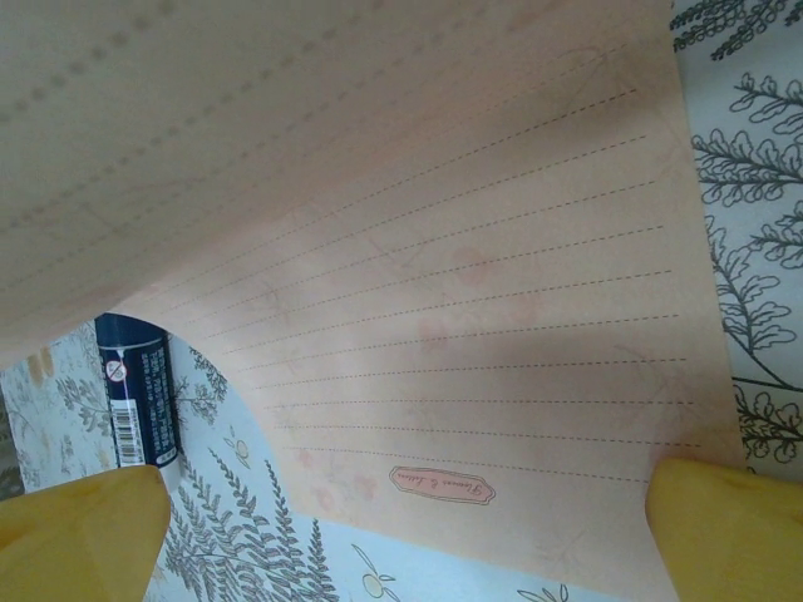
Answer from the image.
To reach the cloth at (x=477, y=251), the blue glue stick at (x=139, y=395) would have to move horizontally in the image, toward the right.
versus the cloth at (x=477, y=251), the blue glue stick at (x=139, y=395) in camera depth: farther
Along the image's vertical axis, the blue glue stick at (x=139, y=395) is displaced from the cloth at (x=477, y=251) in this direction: down.
